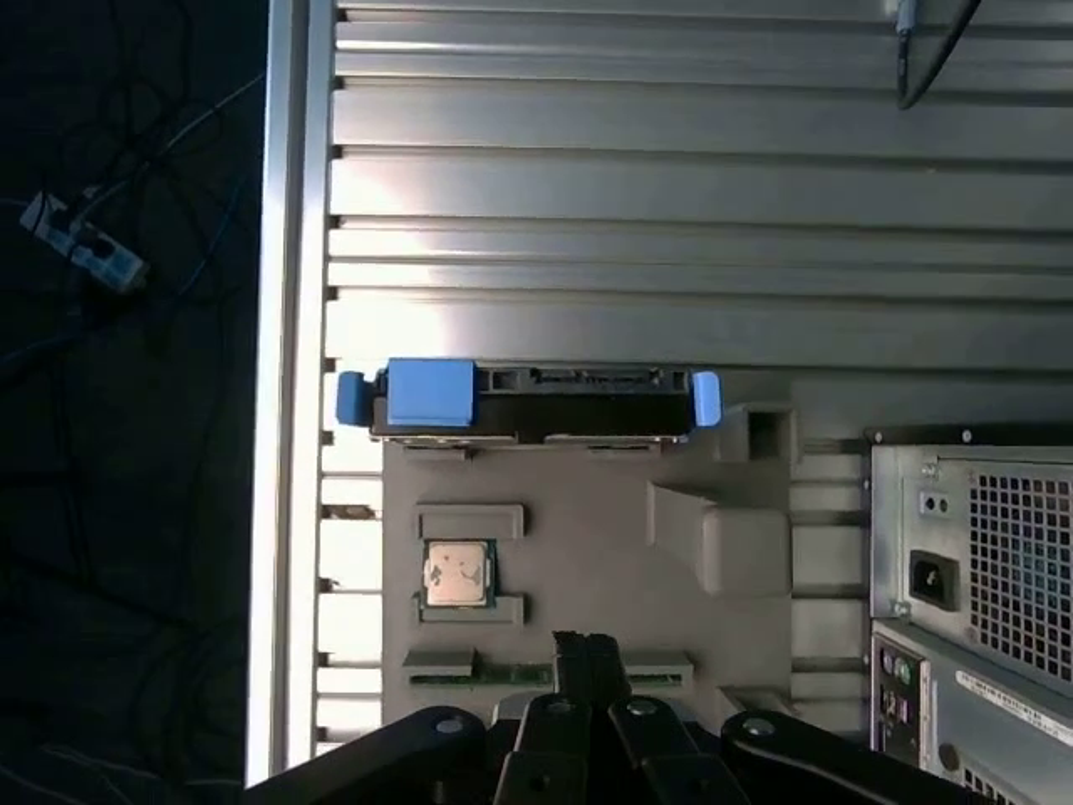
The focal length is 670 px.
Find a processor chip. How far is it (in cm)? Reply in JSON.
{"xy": [456, 566], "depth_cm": 34.4}
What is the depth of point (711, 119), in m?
0.372
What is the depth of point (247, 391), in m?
1.176
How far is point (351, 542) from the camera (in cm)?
36.0
